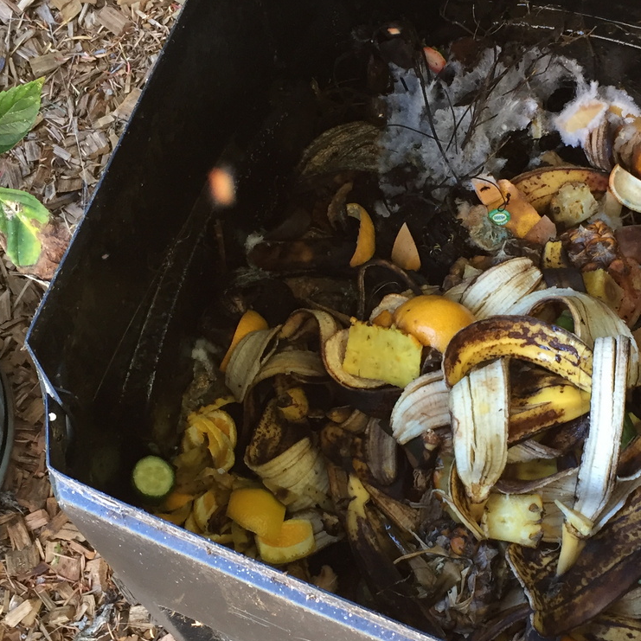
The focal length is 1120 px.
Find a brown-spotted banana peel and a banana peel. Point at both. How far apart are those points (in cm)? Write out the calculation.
Brown-spotted banana peel: pixel (599, 444), depth ≈ 76.3 cm
Banana peel: pixel (600, 560), depth ≈ 78.5 cm
Difference in the image plane ≈ 8.3 cm
Depth difference = 78.5 - 76.3 = 2.2 cm
Straight-line distance = √(difference in the image plane² + depth difference²) = √(8.3² + 2.2²) = 8.6 cm
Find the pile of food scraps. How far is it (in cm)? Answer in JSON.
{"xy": [534, 376], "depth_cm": 80.6}
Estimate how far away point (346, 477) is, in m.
0.870
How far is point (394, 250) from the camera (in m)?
0.952
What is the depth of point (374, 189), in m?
0.996
